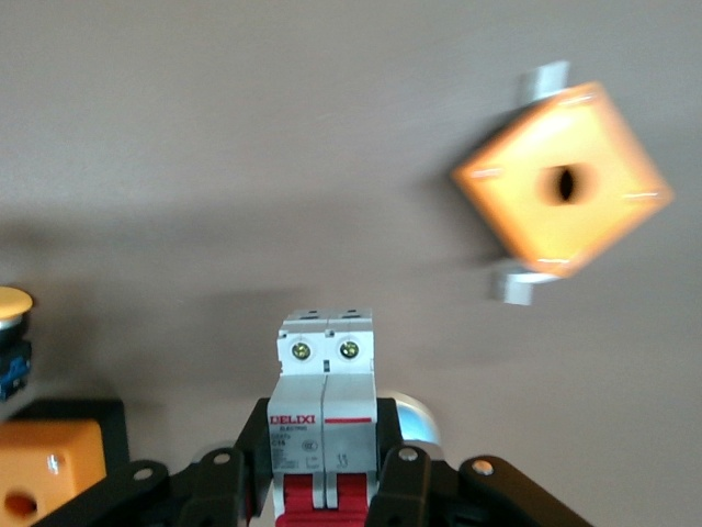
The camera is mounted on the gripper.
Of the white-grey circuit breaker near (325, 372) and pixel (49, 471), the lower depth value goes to the white-grey circuit breaker near (325, 372).
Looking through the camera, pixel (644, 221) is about 29.2 cm away.
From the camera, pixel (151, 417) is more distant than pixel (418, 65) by 5.3 cm.
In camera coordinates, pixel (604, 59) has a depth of 27.0 cm.
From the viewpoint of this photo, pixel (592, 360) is 31.3 cm away.
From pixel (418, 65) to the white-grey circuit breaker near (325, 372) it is 20.9 cm.
